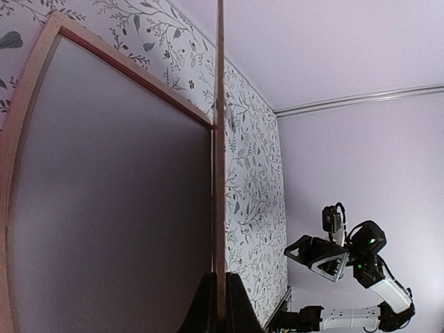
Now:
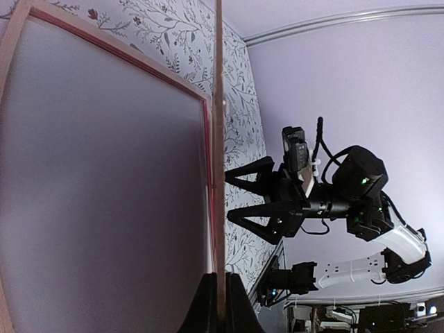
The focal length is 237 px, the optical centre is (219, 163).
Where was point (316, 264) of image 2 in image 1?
[323, 308]
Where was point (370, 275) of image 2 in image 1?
[367, 321]
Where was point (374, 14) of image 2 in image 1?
[389, 94]
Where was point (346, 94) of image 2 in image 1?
[358, 166]
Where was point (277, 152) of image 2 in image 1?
[294, 213]
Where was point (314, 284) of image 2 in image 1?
[320, 323]
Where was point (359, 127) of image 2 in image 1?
[366, 195]
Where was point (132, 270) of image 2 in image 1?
hidden
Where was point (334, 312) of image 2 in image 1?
out of view
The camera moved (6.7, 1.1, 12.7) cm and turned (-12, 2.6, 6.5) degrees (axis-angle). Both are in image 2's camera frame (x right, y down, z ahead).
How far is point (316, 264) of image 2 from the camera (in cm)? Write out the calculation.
Match in image 1: (323, 308)
Lens distortion: too large to triangulate
Depth by eye ≈ 56.8 cm
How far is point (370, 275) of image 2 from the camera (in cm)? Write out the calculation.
Match in image 1: (367, 321)
Lens distortion: too large to triangulate
Depth by eye ≈ 44.5 cm
